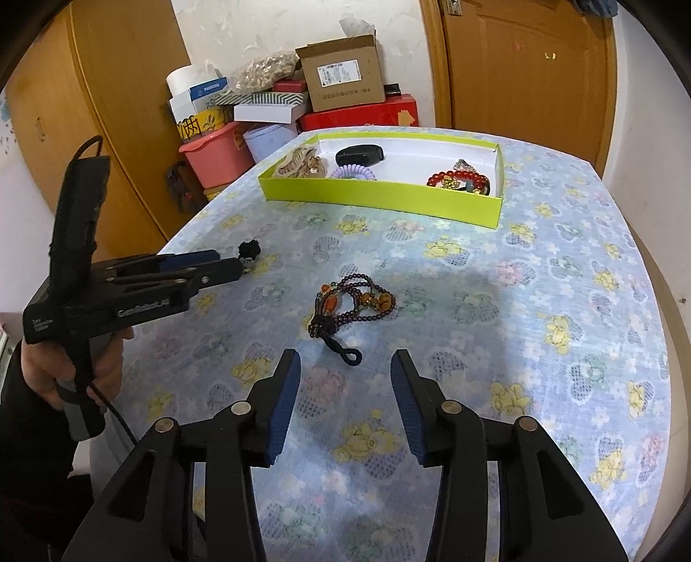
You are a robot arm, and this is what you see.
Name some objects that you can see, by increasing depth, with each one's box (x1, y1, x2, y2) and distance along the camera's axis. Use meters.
dark beaded bracelet: [308, 274, 396, 366], 0.180 m
red bead bracelet: [426, 170, 490, 195], 0.256 m
purple spiral hair tie: [330, 164, 376, 180], 0.291 m
brown cardboard box: [296, 35, 386, 112], 0.633 m
red box: [272, 79, 307, 93], 0.645 m
red box: [298, 94, 419, 131], 0.712 m
pink plastic bin: [179, 121, 254, 189], 0.773 m

